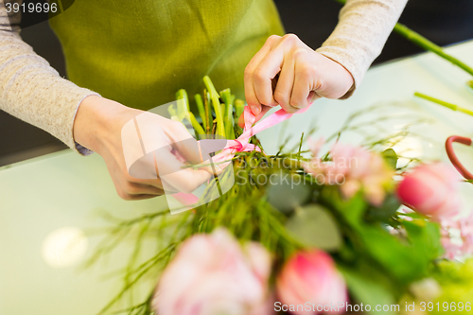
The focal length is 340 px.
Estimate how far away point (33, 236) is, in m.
0.308
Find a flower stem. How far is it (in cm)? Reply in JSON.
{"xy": [216, 106], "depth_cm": 31.6}
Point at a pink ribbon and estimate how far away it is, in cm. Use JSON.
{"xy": [251, 132], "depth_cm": 27.9}
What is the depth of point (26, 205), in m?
0.328
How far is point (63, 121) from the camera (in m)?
0.271
